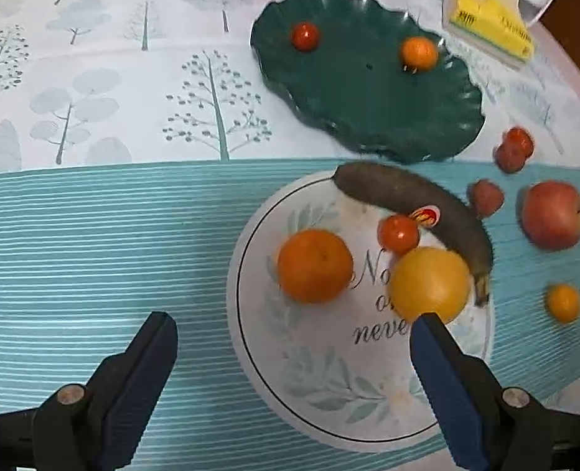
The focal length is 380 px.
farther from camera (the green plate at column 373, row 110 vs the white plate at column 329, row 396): the green plate
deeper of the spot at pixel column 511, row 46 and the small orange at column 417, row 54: the spot at pixel column 511, row 46
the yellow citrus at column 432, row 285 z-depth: 9 inches
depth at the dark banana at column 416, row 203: 10 inches
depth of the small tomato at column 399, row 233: 10 inches
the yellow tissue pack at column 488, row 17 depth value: 16 inches
